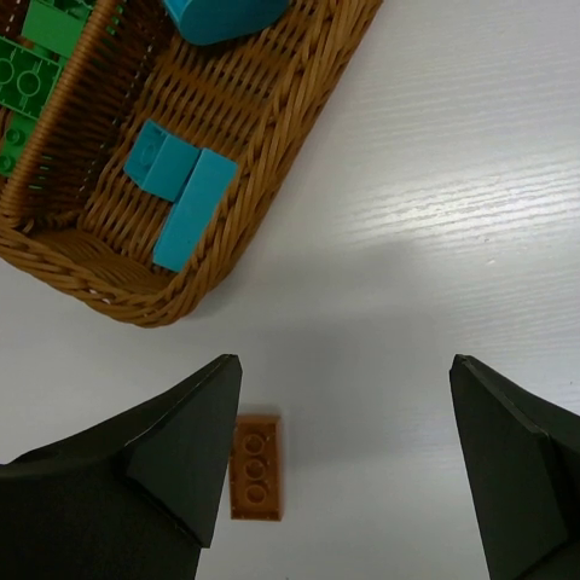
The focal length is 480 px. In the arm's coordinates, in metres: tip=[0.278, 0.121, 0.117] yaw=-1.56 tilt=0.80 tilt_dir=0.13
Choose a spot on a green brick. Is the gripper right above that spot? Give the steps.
Green brick: pixel (7, 73)
Going straight down, the gripper lands at: (375, 318)
Gap right in the image ≈ -0.189 m
Gap up in the image ≈ 0.133 m
Image right, in the arm's axes = (cos(yaw), sin(yaw)) = (cos(-1.56), sin(-1.56)) = (0.011, -1.000)
Image up, in the arm's axes = (-sin(yaw), cos(yaw)) = (1.000, 0.011)
Move = gap right × image right + gap up × image up = -0.189 × (0.011, -1.000) + 0.133 × (1.000, 0.011) = (0.131, 0.190) m
Target = tip + move = (0.278, 0.121) + (0.131, 0.190) = (0.409, 0.311) m
Length of the move = √(0.131² + 0.190²) = 0.231 m
Lined up (within 0.02 m)? 0.231 ≥ 0.02, so no
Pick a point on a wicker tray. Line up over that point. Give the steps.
Wicker tray: pixel (69, 218)
Going straight down, the gripper lands at: (375, 318)
Gap right in the image ≈ -0.173 m
Gap up in the image ≈ 0.060 m
Image right, in the arm's axes = (cos(yaw), sin(yaw)) = (cos(-1.56), sin(-1.56)) = (0.011, -1.000)
Image up, in the arm's axes = (-sin(yaw), cos(yaw)) = (1.000, 0.011)
Move = gap right × image right + gap up × image up = -0.173 × (0.011, -1.000) + 0.060 × (1.000, 0.011) = (0.058, 0.174) m
Target = tip + move = (0.278, 0.121) + (0.058, 0.174) = (0.336, 0.295) m
Length of the move = √(0.058² + 0.174²) = 0.183 m
Lined up before moving (within 0.02 m)? 0.183 ≥ 0.02, so no
